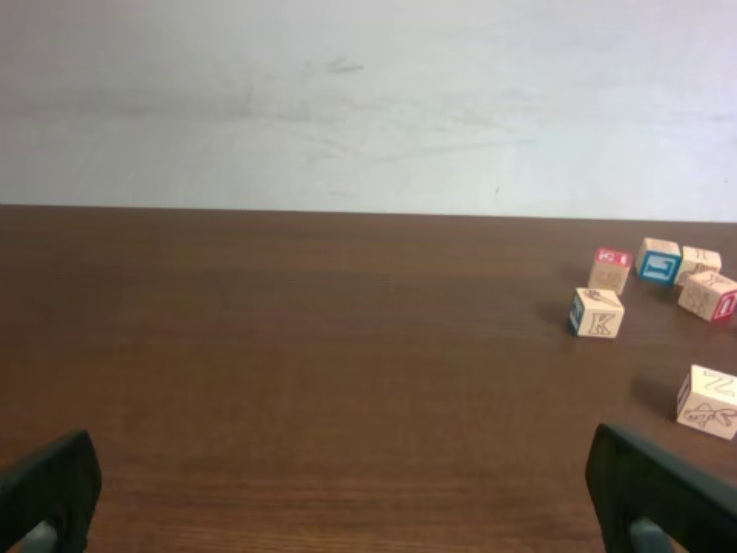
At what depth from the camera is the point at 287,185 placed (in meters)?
0.614

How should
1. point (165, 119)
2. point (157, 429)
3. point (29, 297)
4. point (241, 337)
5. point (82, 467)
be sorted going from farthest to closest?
point (165, 119), point (29, 297), point (241, 337), point (157, 429), point (82, 467)

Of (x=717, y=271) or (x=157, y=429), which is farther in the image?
(x=717, y=271)

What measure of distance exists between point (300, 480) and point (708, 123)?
58.3 centimetres

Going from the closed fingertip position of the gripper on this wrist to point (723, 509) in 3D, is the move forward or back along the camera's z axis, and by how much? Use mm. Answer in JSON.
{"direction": "back", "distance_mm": 30}

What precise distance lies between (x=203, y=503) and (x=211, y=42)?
1.533ft

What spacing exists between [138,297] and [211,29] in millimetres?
296

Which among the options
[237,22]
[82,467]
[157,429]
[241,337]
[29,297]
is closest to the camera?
[82,467]

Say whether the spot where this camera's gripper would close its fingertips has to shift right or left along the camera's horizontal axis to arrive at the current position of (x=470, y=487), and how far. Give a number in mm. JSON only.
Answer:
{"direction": "right", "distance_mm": 64}

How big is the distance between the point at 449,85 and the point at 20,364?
19.14 inches

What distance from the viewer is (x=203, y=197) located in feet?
2.047

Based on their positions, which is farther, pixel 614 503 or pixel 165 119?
pixel 165 119

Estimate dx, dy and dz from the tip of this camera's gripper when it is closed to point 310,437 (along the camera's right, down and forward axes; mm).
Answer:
(-32, 68, 221)

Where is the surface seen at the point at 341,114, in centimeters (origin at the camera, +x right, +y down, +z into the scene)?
(-3.1, -18.5, 57.0)

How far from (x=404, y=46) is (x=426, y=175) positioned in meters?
0.147

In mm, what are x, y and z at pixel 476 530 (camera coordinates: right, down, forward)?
(57, 135, 266)

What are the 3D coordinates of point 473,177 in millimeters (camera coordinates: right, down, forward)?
(126, -119, 606)

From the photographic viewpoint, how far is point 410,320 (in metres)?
0.432

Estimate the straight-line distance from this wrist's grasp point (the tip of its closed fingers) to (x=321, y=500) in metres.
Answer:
0.204

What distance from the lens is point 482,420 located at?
0.334m

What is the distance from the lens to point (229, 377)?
36.2 cm

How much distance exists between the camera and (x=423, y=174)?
604mm

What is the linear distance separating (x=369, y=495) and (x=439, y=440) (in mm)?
61

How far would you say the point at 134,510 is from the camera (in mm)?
266

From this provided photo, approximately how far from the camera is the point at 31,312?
16.66 inches

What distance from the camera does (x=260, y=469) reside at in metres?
0.293

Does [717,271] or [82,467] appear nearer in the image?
[82,467]
